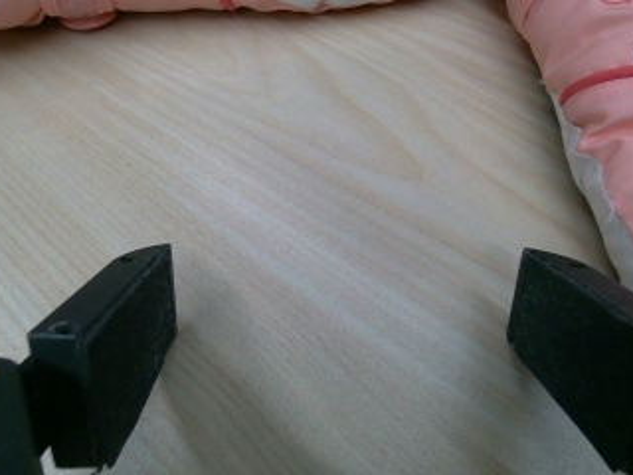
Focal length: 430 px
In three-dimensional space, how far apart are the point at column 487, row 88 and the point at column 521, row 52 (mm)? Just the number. 24
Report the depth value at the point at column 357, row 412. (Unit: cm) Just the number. 9.6
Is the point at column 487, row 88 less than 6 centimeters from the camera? Nope
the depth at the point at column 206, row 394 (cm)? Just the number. 9.6
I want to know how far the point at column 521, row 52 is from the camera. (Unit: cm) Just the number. 15.6
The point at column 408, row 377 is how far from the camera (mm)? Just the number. 100
